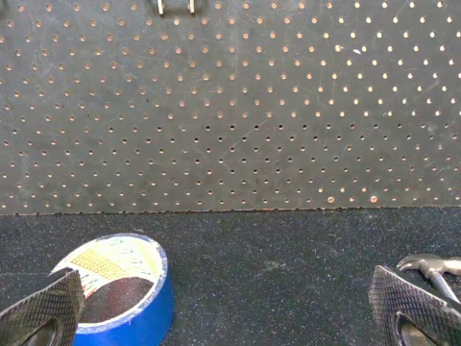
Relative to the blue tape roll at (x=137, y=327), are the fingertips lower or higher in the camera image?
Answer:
higher
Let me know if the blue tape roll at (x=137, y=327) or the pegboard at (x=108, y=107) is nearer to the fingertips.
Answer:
blue tape roll
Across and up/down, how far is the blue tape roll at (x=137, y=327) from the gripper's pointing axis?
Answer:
2.5 inches to the left, then 4.6 inches down
